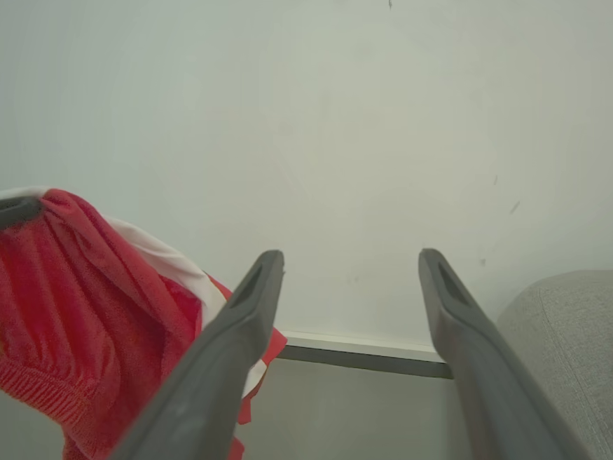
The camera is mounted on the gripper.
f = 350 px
- Taking 0.3 m as the threshold, is the surface at [335, 378] beyond it from the camera? Answer yes or no.
- Yes.
- So how far is the surface at [443, 177] from the surface at [409, 166] in metres?
- Approximately 0.048 m.
- Which of the surface at [443, 177] and the surface at [64, 367] is at the greater distance from the camera?
- The surface at [443, 177].
- The surface at [409, 166] is how far from the camera in metres?
- Approximately 0.456 m.
- Determine whether the surface at [548, 300] is positioned farther from the camera than the surface at [305, 12]. Answer yes or no.
- No.
- Compute the depth of the surface at [443, 175] in camera coordinates. Report lengths in metres.
- Approximately 0.445 m.
